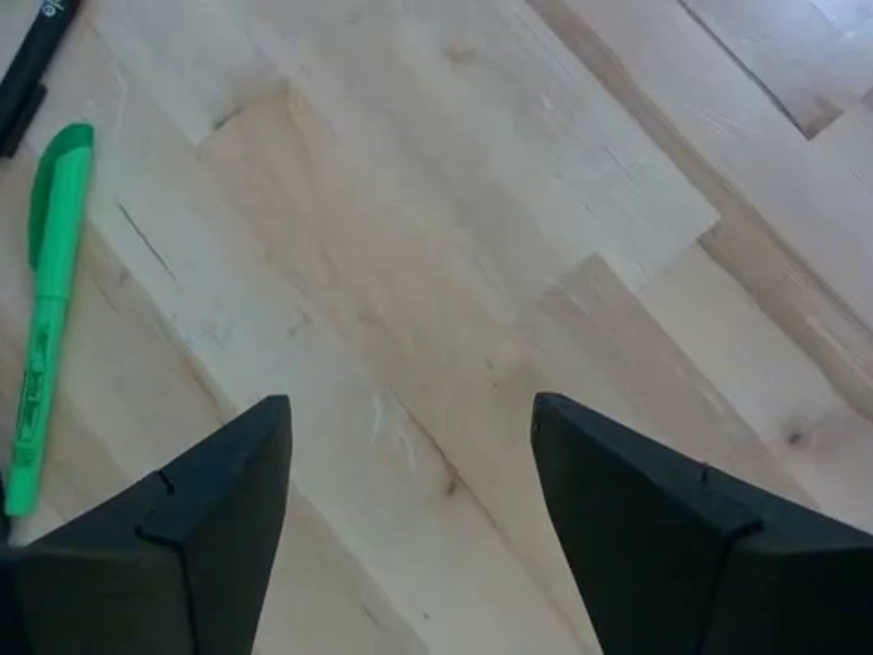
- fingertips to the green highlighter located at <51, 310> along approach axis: 0.101 m
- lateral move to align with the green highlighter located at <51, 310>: left 0.124 m
